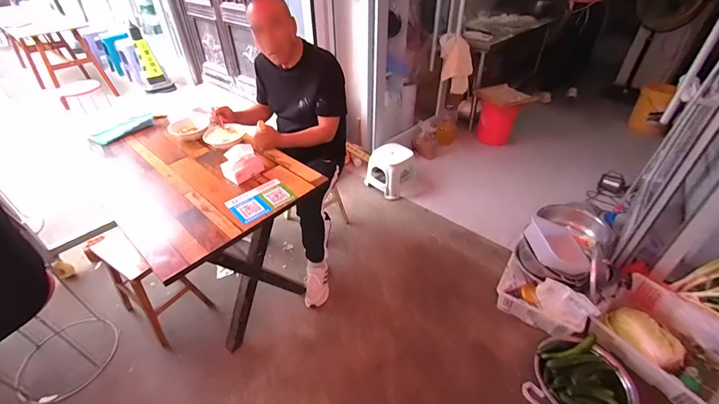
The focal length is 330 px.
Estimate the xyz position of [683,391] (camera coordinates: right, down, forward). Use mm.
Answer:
(1167, 684, 1187)

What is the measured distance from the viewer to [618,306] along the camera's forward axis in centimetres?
145.0

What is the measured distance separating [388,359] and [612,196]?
1989mm

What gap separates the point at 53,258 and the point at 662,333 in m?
2.888

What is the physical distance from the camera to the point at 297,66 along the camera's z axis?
1465mm

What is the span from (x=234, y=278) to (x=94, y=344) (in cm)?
64.2

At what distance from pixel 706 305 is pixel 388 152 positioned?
67.75 inches

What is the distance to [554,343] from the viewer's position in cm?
136.7

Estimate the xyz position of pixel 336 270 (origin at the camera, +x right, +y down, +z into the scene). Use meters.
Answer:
(-0.120, 0.367, 1.760)

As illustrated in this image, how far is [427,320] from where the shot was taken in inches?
60.79

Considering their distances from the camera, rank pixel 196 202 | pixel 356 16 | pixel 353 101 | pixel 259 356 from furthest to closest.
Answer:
pixel 353 101 → pixel 356 16 → pixel 259 356 → pixel 196 202

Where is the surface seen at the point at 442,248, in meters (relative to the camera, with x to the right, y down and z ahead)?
(0.458, 0.259, 1.809)

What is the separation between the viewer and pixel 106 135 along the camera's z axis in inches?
57.29

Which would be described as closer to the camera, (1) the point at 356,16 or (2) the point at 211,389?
(2) the point at 211,389

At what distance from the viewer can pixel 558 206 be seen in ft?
6.324

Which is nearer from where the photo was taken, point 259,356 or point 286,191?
point 286,191

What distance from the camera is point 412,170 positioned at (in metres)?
2.267

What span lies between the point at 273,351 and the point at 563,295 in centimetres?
127.5

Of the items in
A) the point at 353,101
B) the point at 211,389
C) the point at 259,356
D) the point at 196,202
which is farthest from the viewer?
the point at 353,101

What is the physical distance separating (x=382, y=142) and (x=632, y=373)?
1.845 meters

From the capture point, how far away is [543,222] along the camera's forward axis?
148.8cm

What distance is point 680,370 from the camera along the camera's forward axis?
130.2 centimetres

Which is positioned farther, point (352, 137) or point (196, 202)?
point (352, 137)
